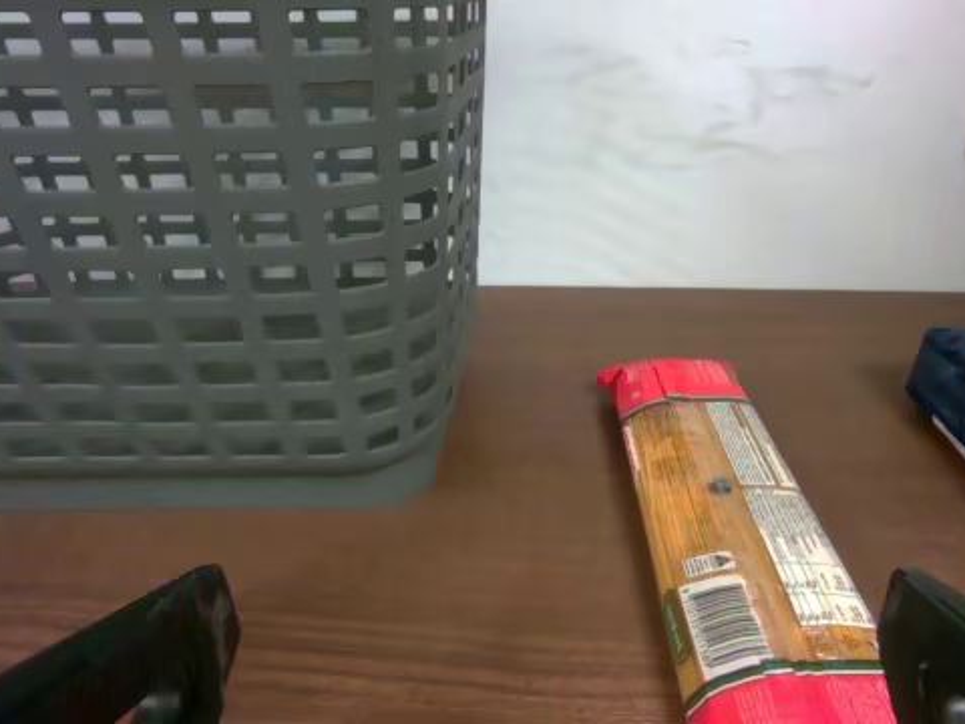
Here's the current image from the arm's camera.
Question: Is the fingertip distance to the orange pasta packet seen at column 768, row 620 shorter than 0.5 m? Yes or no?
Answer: Yes

